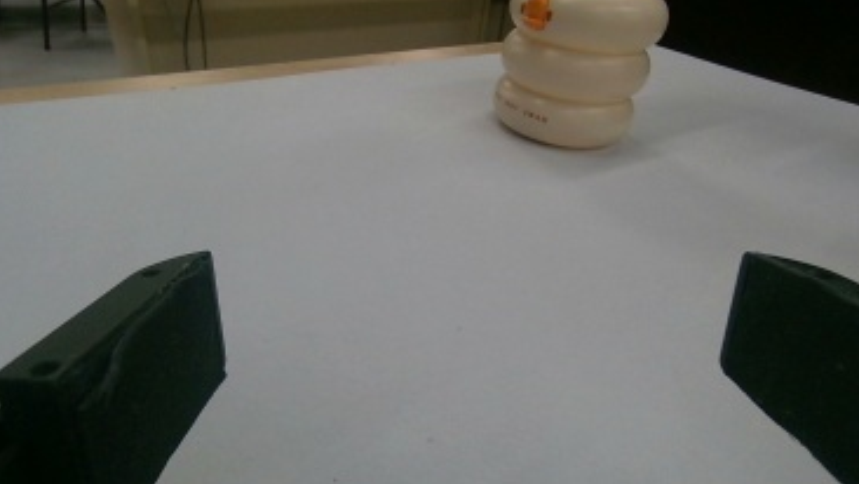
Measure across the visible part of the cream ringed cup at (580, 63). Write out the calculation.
Real size ≈ 9.4 cm
Opposite edges: (504, 50), (645, 74)
Size in the image = √((645 - 504)² + (74 - 50)²) = 143 px
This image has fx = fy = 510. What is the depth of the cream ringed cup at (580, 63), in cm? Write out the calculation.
Depth = focal length · real size / size in the image = 510 · 9.4 / 143 = 33.5 cm
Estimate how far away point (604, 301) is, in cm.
22.7
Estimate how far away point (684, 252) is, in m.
0.267
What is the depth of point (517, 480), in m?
0.154
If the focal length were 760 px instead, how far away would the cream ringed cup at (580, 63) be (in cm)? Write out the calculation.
Depth = focal length · real size / size in the image = 760 · 9.4 / 143 = 50.0 cm
